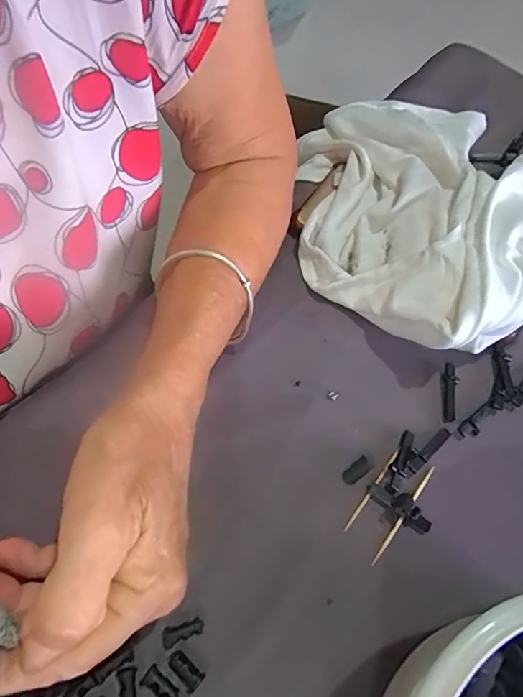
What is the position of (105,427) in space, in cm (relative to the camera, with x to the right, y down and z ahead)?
(-5.9, 3.0, 17.3)

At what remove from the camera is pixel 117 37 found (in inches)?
7.15

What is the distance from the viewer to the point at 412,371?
0.28 meters

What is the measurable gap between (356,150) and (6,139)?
9.31 inches

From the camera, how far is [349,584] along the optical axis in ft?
0.74

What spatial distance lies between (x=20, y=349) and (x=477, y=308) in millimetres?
243

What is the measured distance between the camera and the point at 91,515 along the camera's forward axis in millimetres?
154

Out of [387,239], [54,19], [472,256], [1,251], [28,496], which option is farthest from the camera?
[387,239]

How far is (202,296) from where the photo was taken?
0.22 meters

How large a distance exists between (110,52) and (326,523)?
237 millimetres

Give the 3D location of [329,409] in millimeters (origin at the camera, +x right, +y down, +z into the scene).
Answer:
(39, 36, 265)

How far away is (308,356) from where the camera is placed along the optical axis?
28.1 centimetres

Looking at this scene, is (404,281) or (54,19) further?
(404,281)

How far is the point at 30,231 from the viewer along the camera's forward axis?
0.21 meters

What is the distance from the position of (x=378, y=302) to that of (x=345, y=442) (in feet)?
0.29

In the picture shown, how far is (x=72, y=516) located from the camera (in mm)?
157

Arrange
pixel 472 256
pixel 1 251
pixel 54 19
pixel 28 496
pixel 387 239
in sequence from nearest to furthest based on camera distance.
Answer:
pixel 54 19 < pixel 1 251 < pixel 28 496 < pixel 472 256 < pixel 387 239

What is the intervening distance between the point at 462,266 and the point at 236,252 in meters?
0.13

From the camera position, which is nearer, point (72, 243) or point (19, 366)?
point (72, 243)

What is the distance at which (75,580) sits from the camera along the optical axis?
14.9cm

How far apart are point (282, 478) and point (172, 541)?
0.09 meters

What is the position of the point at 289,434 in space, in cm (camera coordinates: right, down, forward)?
(1.6, 4.8, 25.9)

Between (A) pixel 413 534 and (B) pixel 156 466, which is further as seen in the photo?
(A) pixel 413 534
